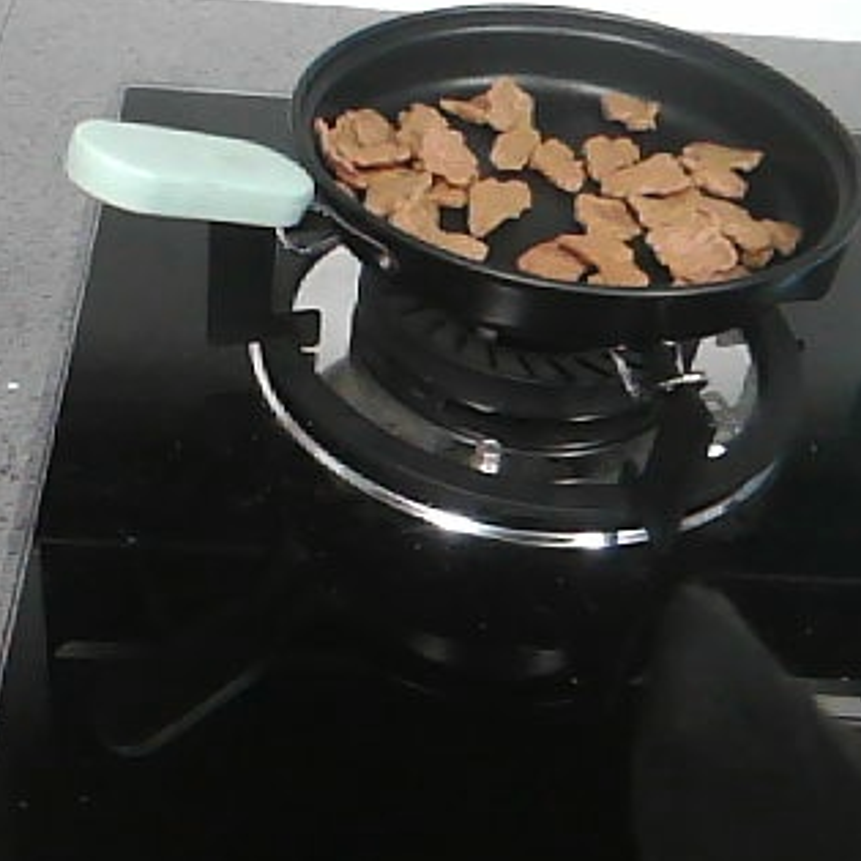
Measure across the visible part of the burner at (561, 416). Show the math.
True span ~ 16.3 cm
Endpoints: (254, 371), (779, 448)
Span in the image = sqrt((779 - 254)**2 + (448 - 371)**2) = 531 px
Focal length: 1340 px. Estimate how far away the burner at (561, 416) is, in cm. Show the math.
Distance = focal length * true span / span in the image = 1340 * 16.3 / 531 = 41.1 cm
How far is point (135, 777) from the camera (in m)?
0.320
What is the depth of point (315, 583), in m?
0.370
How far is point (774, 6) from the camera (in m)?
0.659
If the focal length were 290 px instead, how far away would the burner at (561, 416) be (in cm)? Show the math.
Distance = focal length * true span / span in the image = 290 * 16.3 / 531 = 8.9 cm
